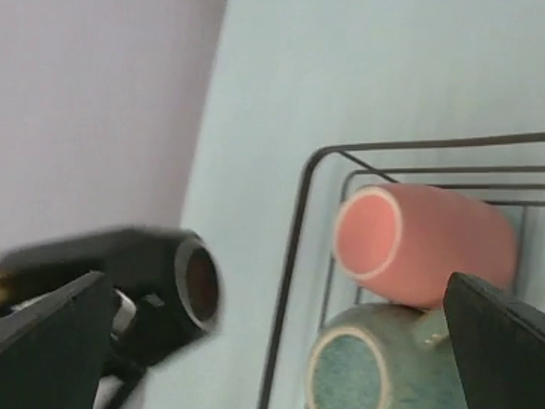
1. The pink mug would fall on which page of a book spread, right or left, if the image is printed mirrored?
(A) right (B) left
B
2. If the pink mug were dragged vertically to the bottom of the photo, would the bottom-left quarter contain it?
(A) yes (B) no
B
